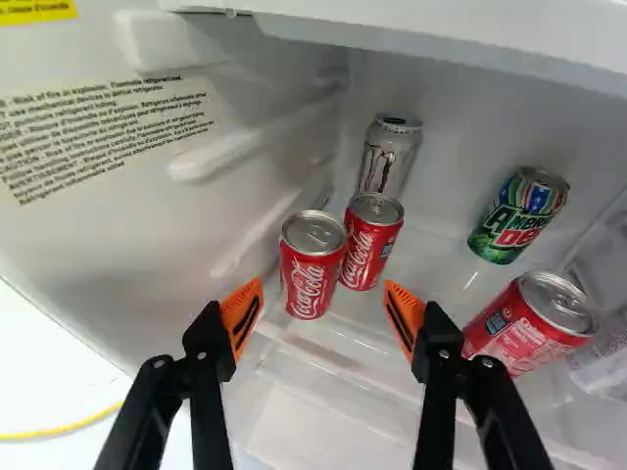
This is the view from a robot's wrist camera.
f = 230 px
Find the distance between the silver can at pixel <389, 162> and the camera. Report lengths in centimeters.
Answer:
27.0
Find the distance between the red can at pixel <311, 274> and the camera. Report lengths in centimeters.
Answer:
19.1
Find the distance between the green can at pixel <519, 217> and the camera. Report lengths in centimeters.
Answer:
27.8
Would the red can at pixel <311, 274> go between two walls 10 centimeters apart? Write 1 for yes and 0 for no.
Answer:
1
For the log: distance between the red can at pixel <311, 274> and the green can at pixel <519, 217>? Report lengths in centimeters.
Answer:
26.6
